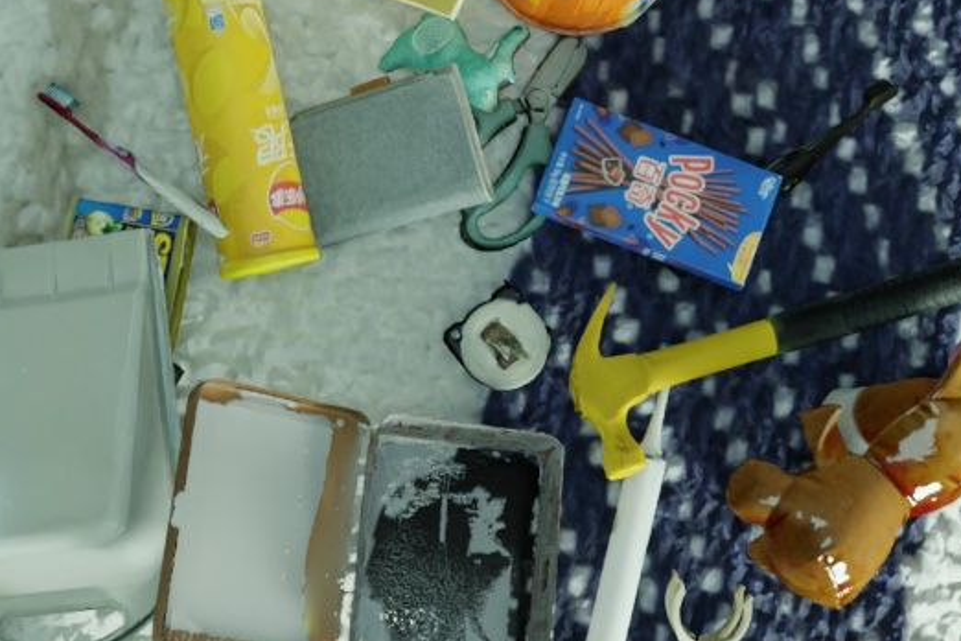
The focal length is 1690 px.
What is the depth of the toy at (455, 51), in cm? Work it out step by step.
Edge pixels: (400, 34), (513, 81)
Actual span ≈ 8.8 cm
Apparent span = √((513 - 400)² + (81 - 34)²) = 122 px
Distance = focal length × actual span / apparent span = 1690 × 8.8 / 122 = 121.9 cm
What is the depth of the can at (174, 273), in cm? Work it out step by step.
Edge pixels: (193, 224), (171, 350)
Actual span ≈ 8.9 cm
Apparent span = √((193 - 171)² + (350 - 224)²) = 128 px
Distance = focal length × actual span / apparent span = 1690 × 8.9 / 128 = 117.5 cm
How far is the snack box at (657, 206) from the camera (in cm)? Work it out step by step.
Edge pixels: (551, 154), (763, 234)
Actual span ≈ 15.9 cm
Apparent span = √((763 - 551)² + (234 - 154)²) = 227 px
Distance = focal length × actual span / apparent span = 1690 × 15.9 / 227 = 118.4 cm
